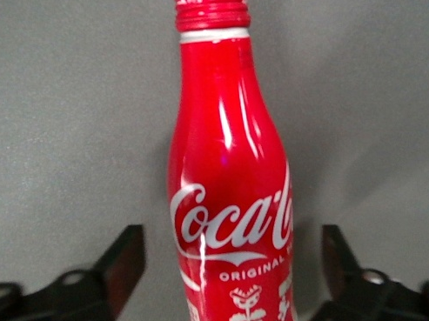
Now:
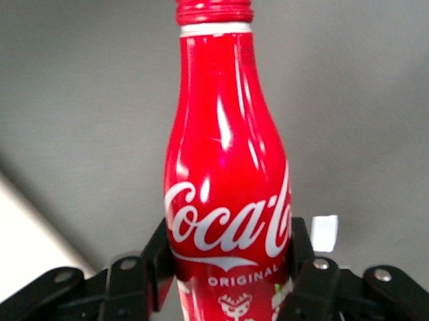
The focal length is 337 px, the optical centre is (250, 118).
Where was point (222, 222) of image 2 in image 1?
moved
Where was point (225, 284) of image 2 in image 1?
moved
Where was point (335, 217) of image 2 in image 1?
hidden
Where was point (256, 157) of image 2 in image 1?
moved
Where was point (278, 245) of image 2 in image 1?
moved
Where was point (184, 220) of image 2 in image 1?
moved
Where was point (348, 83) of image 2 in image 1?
out of view
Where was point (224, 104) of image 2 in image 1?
moved
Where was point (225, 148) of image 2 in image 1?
moved
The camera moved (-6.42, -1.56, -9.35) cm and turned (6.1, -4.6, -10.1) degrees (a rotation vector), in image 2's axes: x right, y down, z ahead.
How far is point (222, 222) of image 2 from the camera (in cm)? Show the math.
Match in image 1: it moved, so can't triangulate
Estimated depth ≈ 11.1 cm
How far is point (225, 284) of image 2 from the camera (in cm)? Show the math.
Match in image 1: it moved, so can't triangulate
Estimated depth ≈ 11.8 cm
